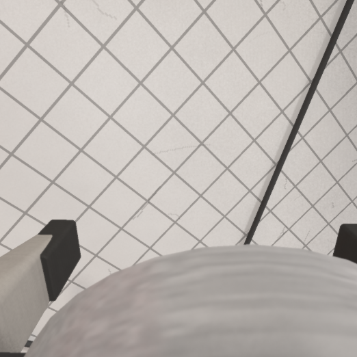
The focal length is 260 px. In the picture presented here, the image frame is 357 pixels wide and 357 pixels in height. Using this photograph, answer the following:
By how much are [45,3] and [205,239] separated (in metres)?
0.13

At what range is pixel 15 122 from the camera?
0.359 ft

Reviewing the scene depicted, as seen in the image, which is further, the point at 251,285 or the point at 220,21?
the point at 220,21

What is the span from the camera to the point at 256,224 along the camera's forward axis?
0.15m

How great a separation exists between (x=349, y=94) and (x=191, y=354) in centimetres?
15.9

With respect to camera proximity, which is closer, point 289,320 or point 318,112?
point 289,320

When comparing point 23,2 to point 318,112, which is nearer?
point 23,2

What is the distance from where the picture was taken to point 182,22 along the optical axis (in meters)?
0.11

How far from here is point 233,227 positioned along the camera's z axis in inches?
5.95

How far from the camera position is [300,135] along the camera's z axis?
0.14 metres

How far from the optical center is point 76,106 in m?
0.11

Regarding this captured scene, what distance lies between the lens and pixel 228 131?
0.13 m

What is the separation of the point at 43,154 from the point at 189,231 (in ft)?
0.27

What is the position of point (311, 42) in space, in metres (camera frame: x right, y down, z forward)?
(0.065, -0.066, 0.123)

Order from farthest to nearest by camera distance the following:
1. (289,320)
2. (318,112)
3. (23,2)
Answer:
1. (318,112)
2. (23,2)
3. (289,320)

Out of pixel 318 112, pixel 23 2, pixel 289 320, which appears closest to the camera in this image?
pixel 289 320

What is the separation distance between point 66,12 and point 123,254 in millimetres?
115

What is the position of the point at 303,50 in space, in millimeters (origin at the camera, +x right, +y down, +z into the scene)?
(61, -63, 124)

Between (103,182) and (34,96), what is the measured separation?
1.86 inches

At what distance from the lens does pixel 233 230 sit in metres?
0.15

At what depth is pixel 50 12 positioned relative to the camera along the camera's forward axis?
3.89 inches

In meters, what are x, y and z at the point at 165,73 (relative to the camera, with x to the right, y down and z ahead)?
(-0.006, -0.047, 0.115)

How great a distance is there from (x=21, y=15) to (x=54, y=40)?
1.3 centimetres
